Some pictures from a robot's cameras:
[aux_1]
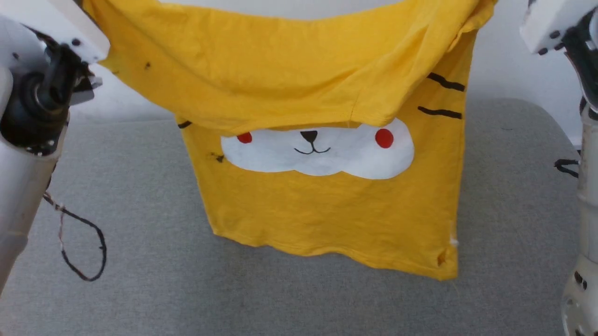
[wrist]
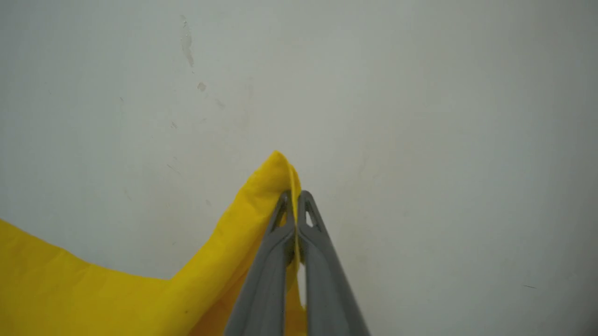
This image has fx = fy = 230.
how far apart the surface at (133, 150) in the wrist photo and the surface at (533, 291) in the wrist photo 93.1 cm.
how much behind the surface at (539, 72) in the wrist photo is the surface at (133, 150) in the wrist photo 20.6 cm.
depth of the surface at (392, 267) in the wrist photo 49.8 cm.
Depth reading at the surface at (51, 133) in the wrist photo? 50.8 cm.
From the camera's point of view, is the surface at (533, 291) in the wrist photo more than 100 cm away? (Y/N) N.
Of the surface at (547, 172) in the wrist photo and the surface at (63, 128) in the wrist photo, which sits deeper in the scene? The surface at (63, 128) in the wrist photo.
